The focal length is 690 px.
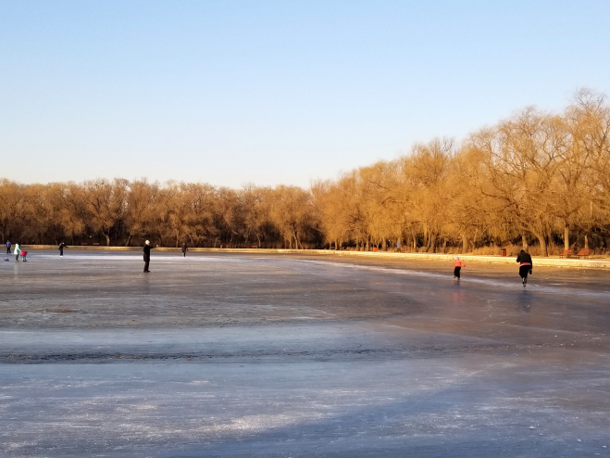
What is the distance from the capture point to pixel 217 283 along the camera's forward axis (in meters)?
26.2

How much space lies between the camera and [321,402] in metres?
7.11

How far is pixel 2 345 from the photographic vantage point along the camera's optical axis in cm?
1065

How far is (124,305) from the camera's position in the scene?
56.3 ft

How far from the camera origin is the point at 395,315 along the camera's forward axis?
15942mm

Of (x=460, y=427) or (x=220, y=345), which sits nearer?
(x=460, y=427)

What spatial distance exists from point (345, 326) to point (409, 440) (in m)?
7.91

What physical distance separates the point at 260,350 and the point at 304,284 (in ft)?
51.7

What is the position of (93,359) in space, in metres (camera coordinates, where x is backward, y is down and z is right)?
(-9.55, 1.83, -2.99)

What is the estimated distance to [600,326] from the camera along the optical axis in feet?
46.2

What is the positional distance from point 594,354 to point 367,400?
4979mm

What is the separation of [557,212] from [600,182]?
13.1 feet

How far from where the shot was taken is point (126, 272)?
111 feet

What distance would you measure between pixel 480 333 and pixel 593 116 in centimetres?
4567

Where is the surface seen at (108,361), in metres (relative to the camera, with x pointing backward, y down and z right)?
(-9.43, 1.84, -2.73)

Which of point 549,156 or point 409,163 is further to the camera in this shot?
point 409,163

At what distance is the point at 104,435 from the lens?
5671 millimetres

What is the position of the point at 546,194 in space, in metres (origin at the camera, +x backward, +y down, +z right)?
(-54.22, -2.62, 18.49)

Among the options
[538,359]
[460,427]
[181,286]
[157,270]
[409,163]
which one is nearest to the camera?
[460,427]

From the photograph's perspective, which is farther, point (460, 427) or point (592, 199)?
point (592, 199)

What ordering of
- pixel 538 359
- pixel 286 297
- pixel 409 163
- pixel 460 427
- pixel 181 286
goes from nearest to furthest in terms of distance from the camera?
1. pixel 460 427
2. pixel 538 359
3. pixel 286 297
4. pixel 181 286
5. pixel 409 163

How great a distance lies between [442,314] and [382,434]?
10.6 metres

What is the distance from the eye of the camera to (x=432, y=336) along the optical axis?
493 inches
